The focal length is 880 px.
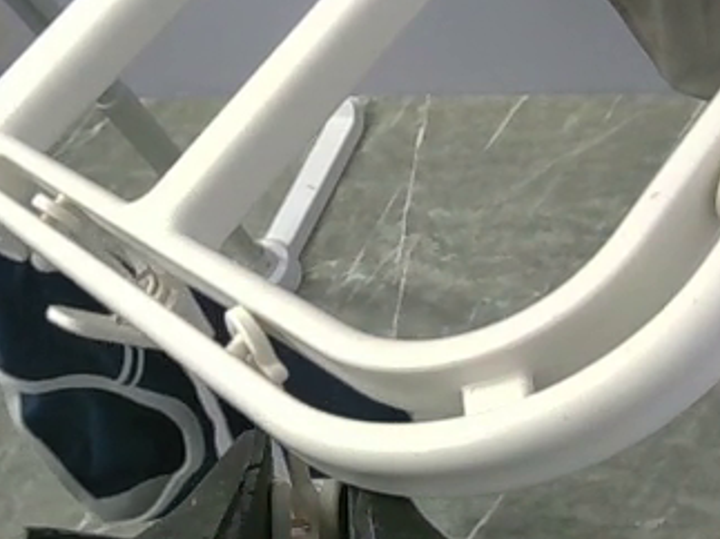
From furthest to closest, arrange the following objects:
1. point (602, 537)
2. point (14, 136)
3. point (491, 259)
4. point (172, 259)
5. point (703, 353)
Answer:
point (491, 259), point (602, 537), point (14, 136), point (172, 259), point (703, 353)

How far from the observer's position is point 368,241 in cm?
75.9

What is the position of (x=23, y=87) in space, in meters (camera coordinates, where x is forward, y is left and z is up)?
(0.218, 0.083, 0.044)

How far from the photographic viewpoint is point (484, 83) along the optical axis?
31.11 inches

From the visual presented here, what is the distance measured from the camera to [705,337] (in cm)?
9.9

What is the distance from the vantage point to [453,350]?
11.1 cm

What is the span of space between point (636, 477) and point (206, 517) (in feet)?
1.701

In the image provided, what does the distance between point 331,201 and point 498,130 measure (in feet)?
0.524

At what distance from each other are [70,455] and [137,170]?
0.637m

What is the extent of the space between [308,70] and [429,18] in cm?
60.5

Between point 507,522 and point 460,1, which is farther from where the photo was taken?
point 460,1

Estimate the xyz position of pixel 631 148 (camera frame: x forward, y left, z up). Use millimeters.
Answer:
(707, -215, 95)

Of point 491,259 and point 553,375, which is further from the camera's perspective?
point 491,259

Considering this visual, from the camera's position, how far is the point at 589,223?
26.98 inches

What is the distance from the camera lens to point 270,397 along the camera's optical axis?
0.120 metres

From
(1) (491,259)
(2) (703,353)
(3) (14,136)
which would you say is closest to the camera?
(2) (703,353)

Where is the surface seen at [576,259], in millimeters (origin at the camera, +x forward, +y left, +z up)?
(672, -164, 7)

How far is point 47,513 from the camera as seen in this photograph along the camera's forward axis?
73.9 centimetres

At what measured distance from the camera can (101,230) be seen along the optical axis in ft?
0.562

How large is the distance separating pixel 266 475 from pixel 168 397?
216 millimetres

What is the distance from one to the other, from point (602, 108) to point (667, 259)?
2.170 feet

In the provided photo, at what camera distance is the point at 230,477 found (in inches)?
4.61
